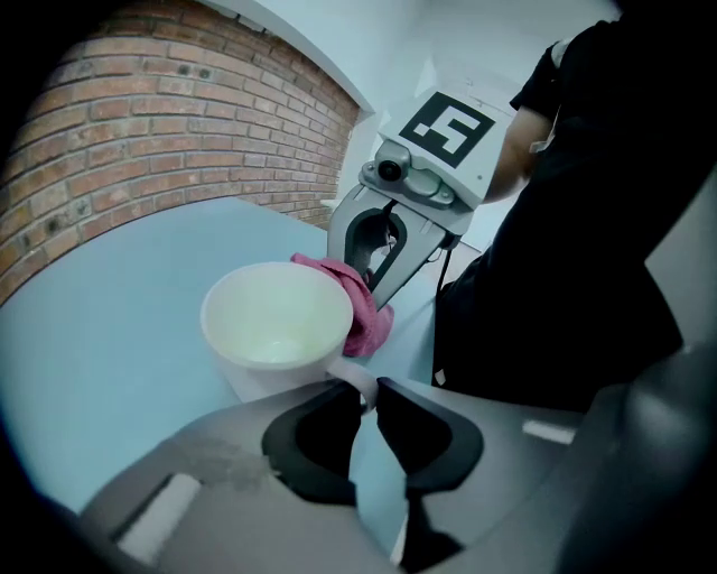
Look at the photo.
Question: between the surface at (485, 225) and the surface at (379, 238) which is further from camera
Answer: the surface at (485, 225)

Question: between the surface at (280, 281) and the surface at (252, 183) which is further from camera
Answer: the surface at (252, 183)

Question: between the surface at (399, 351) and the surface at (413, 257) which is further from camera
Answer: the surface at (399, 351)

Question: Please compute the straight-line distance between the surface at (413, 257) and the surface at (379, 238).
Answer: 2.2 in

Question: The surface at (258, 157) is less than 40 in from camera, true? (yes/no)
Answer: yes

